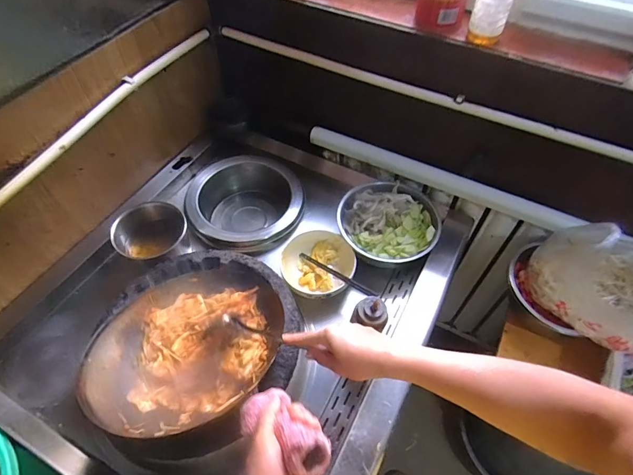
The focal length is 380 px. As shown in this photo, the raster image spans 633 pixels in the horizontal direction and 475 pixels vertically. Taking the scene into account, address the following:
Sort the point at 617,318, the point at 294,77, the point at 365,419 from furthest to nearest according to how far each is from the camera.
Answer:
the point at 294,77, the point at 617,318, the point at 365,419

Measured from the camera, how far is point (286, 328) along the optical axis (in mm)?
718

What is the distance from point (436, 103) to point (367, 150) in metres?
0.228

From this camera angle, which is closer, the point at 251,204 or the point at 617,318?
the point at 617,318

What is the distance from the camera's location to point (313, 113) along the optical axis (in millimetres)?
1045

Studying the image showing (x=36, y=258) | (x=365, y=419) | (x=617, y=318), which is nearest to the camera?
(x=365, y=419)

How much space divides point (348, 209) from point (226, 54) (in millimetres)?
517

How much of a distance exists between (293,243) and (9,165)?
1.844ft

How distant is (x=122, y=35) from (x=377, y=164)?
644 millimetres

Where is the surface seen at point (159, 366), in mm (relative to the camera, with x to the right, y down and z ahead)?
(-287, 238, 709)

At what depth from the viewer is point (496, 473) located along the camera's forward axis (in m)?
1.241

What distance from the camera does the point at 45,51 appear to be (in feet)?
2.306

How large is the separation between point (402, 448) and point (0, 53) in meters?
1.477

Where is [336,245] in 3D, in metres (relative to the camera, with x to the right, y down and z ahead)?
(0.048, 0.020, 0.910)

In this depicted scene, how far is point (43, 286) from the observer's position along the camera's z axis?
86.8cm

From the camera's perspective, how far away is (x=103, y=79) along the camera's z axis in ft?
2.642

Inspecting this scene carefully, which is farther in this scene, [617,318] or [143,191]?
[143,191]

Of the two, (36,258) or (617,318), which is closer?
(617,318)

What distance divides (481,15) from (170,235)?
30.67 inches

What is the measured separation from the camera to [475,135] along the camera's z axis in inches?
35.21

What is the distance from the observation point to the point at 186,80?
39.18 inches

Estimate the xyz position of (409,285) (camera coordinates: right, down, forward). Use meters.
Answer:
(0.218, 0.113, 0.898)

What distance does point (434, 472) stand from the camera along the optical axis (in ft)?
4.181
